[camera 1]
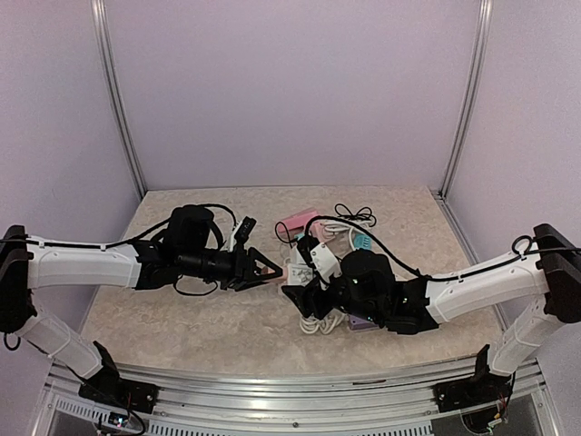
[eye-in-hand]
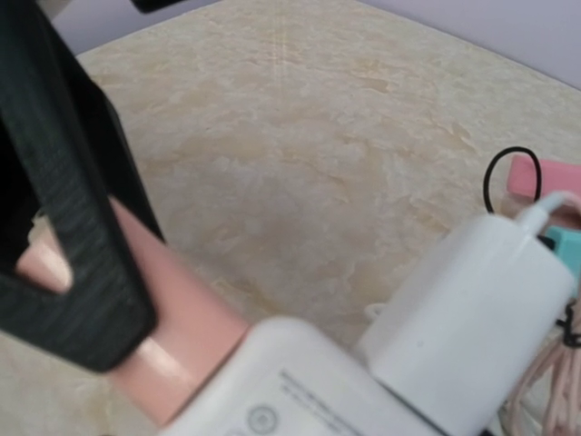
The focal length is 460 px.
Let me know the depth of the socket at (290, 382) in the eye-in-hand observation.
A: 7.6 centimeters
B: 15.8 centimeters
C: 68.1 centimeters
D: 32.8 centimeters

A

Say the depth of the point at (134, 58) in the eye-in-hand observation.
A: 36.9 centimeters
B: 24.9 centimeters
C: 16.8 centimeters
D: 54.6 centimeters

D

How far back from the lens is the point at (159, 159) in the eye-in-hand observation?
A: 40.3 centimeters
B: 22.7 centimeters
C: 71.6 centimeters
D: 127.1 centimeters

A

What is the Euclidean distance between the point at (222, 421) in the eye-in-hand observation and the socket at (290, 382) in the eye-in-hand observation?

1.3 centimeters

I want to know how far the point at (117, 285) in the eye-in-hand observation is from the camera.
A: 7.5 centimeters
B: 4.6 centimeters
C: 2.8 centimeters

A

